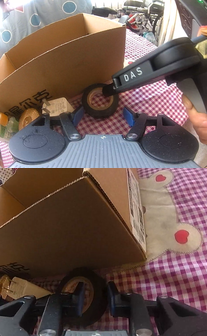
the spot at (94, 225) depth from viewpoint (centimetres): 11.5
closer: the spot at (170, 213) or the spot at (18, 271): spot at (170, 213)
sensor-to-spot at (121, 204) distance (centimetres): 11.6
lens-to-spot at (71, 250) distance (centimetres): 14.8
closer: the spot at (193, 253) or the spot at (6, 281): spot at (193, 253)
the spot at (193, 253) to the spot at (121, 204) dist (centimetres): 8.1
spatial distance the spot at (71, 250) to the spot at (170, 213) (centimetres): 11.5
